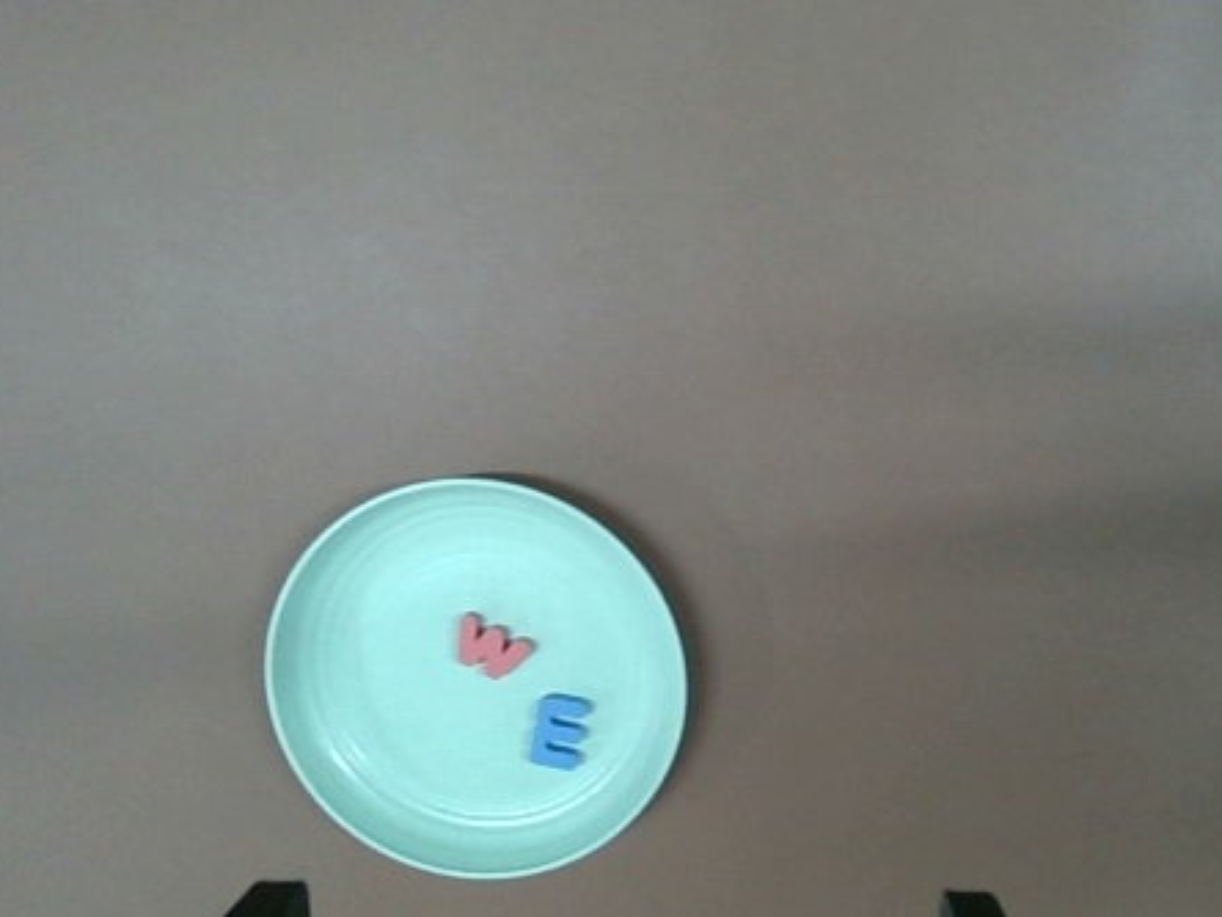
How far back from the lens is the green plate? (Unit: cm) 51.9
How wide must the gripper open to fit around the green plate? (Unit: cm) 20.0
